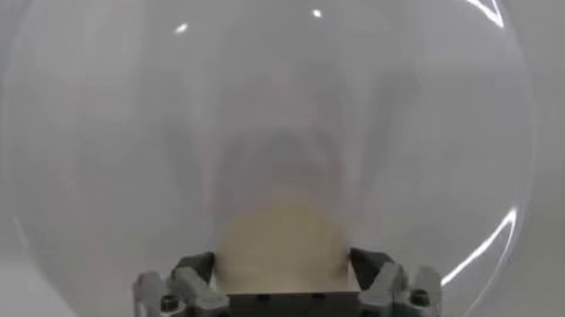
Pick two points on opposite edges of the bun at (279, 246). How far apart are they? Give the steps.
Physical size ≈ 8.0 cm
Opposite edges: (217, 248), (346, 244)
Apparent size = √((346 - 217)² + (248 - 244)²) = 129 px
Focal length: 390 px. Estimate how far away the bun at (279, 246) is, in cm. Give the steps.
Distance from the camera = focal length × physical size / apparent size = 390 × 8.0 / 129 = 24.2 cm
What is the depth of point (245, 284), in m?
0.228
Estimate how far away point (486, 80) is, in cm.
24.9
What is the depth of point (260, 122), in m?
0.241
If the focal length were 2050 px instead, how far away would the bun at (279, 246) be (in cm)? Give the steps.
Distance from the camera = focal length × physical size / apparent size = 2050 × 8.0 / 129 = 127.1 cm
